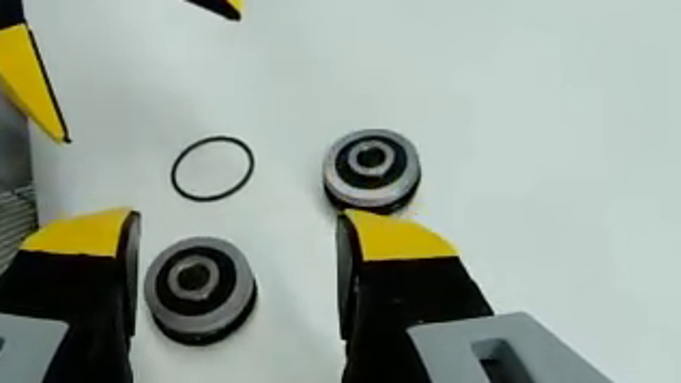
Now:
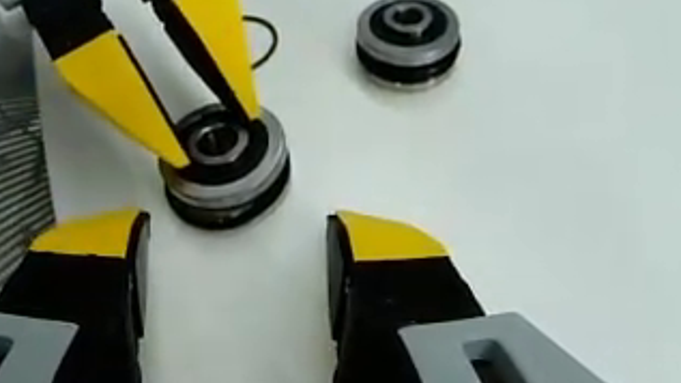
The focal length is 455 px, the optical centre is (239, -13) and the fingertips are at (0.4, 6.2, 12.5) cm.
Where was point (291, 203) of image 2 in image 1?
[260, 322]
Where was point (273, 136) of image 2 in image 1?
[240, 274]
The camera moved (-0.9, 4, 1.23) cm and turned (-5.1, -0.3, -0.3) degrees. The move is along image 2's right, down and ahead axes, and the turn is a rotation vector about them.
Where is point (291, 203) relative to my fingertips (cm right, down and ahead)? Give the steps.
In image 1: (260, 322)
Lens distortion: too large to triangulate
Depth by eye ≈ 13.2 cm
Right of the camera ≈ 1.6 cm
Down from the camera ≈ 6.8 cm
Offset = (right, down, depth) − fingertips = (1.6, 6.8, 13.2) − (0.4, 6.2, 12.5) = (1.2, 0.6, 0.7) cm
Would the fingertips close on that exact spot? maybe
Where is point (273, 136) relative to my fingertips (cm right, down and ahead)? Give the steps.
In image 1: (240, 274)
Lens distortion: too large to triangulate
Depth by eye ≈ 13.7 cm
Right of the camera ≈ 1.1 cm
Down from the camera ≈ 4.7 cm
Offset = (right, down, depth) − fingertips = (1.1, 4.7, 13.7) − (0.4, 6.2, 12.5) = (0.7, -1.5, 1.2) cm
Would the fingertips close on that exact spot? maybe
